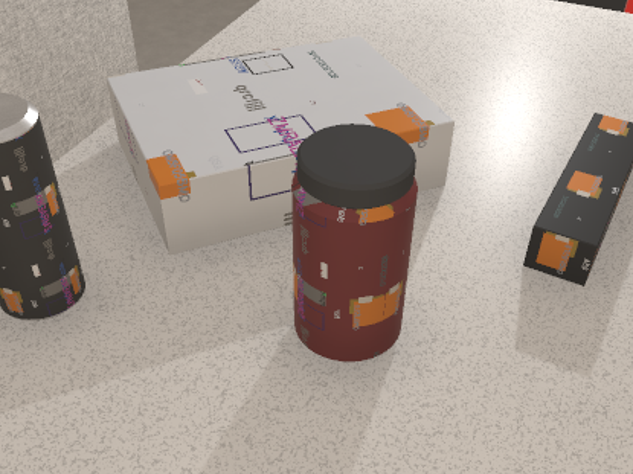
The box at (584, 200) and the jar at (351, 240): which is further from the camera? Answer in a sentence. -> The box is further away.
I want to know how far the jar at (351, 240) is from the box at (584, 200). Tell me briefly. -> About 8.8 in.
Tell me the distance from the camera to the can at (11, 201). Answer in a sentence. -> It's about 16.0 in away.
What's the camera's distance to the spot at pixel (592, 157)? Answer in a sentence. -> It's roughly 21.8 in from the lens.
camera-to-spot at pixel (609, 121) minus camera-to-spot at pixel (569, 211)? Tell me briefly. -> Close to 3.9 in.
